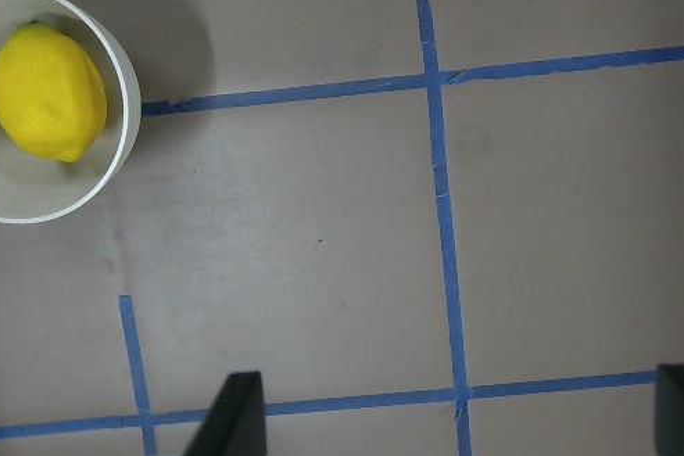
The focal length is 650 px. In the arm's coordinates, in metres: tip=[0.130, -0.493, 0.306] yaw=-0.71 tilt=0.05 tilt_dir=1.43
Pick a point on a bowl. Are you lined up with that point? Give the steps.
Bowl: pixel (9, 186)
Going straight down, the gripper lands at: (436, 199)
Error right in the image ≈ -0.292 m
Error up in the image ≈ 0.019 m
Image right, in the arm's axes = (cos(yaw), sin(yaw)) = (cos(-0.71), sin(-0.71)) = (0.758, -0.652)
Image up, in the arm's axes = (-sin(yaw), cos(yaw)) = (0.652, 0.758)
Move = error right * image right + error up * image up = -0.292 * (0.758, -0.652) + 0.019 * (0.652, 0.758) = (-0.209, 0.205) m
New position = tip + move = (0.130, -0.493) + (-0.209, 0.205) = (-0.079, -0.288) m
Length of the move = sqrt((-0.209)^2 + 0.205^2) = 0.293 m
Lined up (within 0.02 m)? 0.293 >= 0.02, so no
